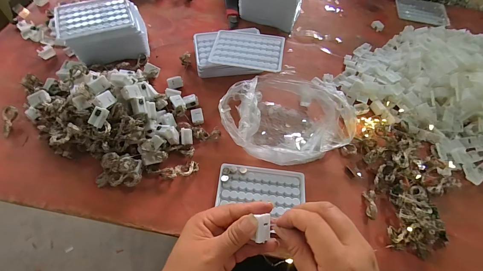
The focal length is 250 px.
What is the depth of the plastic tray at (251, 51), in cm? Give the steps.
Edge pixels: (212, 46), (283, 55)
Actual span: about 13.2 cm
Apparent span = sqrt((283 - 212)^2 + (55 - 46)^2) = 72 px
Distance = focal length * actual span / apparent span = 250 * 13.2 / 72 = 45.8 cm
